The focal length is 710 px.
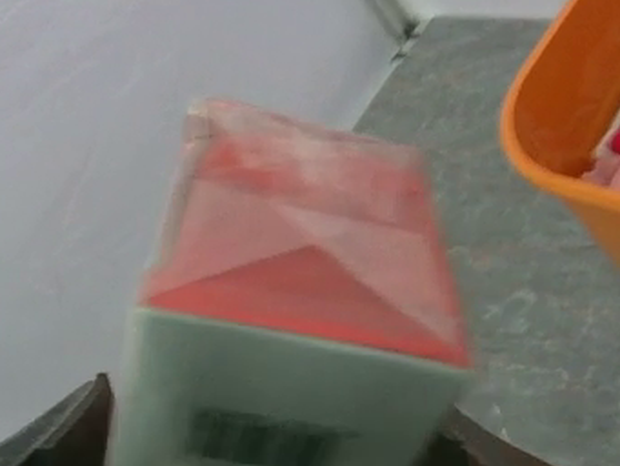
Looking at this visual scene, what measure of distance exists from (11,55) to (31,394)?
0.364 m

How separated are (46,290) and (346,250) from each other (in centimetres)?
71.2

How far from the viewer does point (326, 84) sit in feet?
2.971

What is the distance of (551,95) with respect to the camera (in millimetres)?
500

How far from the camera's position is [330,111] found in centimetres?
92.0

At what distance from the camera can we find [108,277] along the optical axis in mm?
795

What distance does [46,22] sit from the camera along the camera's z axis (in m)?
0.690

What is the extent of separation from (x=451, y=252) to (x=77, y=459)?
57.5cm

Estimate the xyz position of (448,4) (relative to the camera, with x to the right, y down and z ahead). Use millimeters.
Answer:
(159, -263, 860)

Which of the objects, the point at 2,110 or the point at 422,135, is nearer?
the point at 2,110

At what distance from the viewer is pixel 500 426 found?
21.22 inches

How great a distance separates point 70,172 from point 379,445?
69.2 cm

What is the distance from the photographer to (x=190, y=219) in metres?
0.105

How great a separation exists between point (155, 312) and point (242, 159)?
0.038 m

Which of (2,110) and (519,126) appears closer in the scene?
(519,126)

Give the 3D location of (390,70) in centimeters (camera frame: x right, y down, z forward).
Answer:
(9.8, -20.0, 91.0)

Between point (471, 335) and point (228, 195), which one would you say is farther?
point (471, 335)

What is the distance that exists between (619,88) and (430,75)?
301 mm

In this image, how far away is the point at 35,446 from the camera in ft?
0.326

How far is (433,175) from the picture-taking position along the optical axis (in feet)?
2.405

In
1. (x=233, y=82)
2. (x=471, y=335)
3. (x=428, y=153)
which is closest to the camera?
(x=471, y=335)

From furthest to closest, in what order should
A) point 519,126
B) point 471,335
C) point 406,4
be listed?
point 406,4 > point 471,335 > point 519,126

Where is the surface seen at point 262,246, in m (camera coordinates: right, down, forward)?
(-0.007, 0.002, 0.104)
